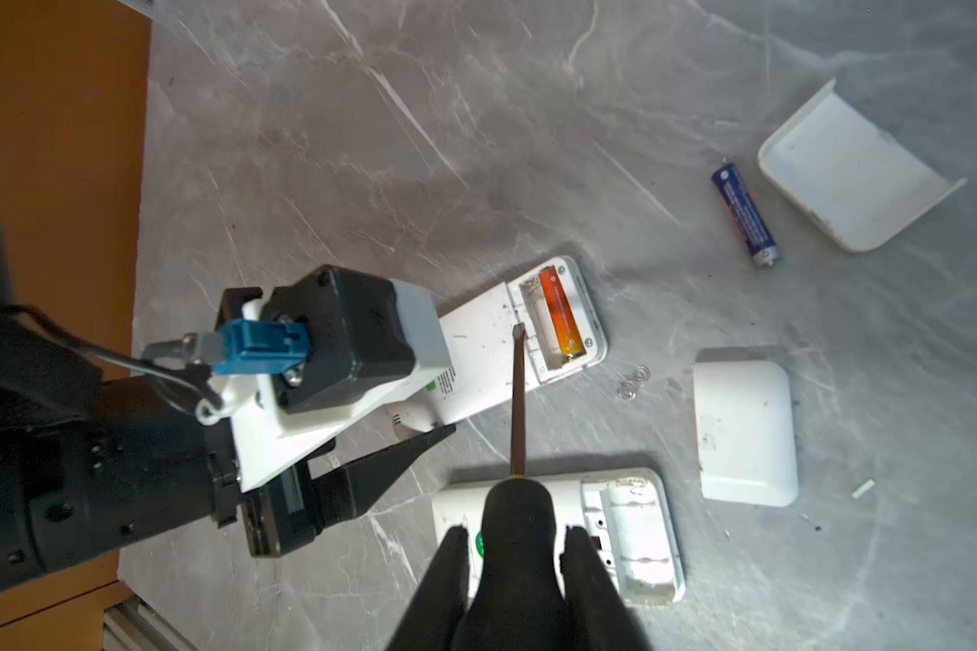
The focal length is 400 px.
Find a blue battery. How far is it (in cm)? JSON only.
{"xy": [728, 180], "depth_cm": 16.8}
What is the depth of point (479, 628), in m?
0.07
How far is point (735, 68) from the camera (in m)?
0.18
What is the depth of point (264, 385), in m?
0.11
